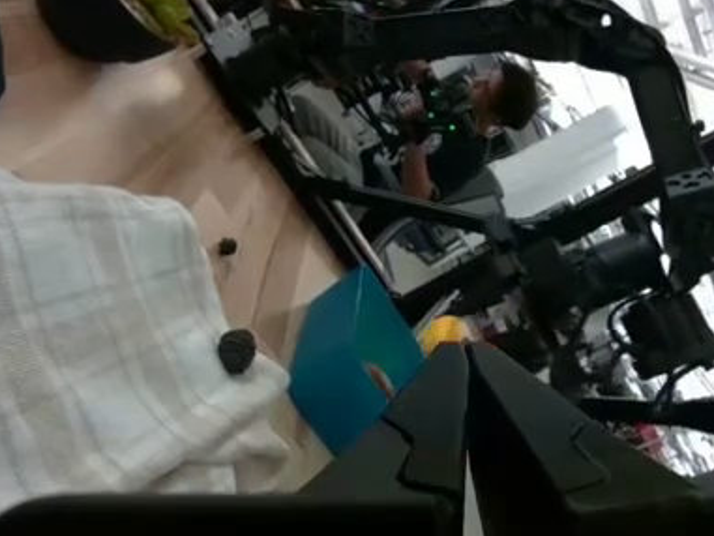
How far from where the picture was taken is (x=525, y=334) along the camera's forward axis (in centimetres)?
57.3

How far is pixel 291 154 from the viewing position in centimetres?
78.2

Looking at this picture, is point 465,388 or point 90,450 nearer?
point 465,388

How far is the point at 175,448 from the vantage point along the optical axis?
0.996ft

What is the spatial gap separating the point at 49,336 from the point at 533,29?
565 millimetres

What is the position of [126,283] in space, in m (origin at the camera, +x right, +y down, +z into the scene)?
(-0.118, 0.008, 0.326)

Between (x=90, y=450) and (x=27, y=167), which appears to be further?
(x=27, y=167)

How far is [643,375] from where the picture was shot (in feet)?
1.74

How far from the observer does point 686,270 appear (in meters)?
0.55

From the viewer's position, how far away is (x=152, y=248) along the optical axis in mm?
356

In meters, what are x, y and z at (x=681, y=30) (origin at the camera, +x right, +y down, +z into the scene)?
(2.152, -1.578, 3.817)

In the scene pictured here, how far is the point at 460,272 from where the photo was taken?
0.85 metres

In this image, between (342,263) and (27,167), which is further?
(342,263)

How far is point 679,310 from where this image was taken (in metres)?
0.53

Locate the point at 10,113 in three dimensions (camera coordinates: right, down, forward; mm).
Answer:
(-195, -88, 364)

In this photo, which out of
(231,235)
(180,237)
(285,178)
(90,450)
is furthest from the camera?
(285,178)

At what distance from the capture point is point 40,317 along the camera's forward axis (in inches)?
10.40

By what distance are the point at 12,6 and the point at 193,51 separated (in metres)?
0.29

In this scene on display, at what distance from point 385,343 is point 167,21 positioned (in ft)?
1.24

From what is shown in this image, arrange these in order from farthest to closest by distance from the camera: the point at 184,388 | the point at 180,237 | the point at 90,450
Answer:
1. the point at 180,237
2. the point at 184,388
3. the point at 90,450

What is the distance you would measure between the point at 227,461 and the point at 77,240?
0.14m

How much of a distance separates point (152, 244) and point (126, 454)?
0.407 ft

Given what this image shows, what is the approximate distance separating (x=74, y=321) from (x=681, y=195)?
519 millimetres
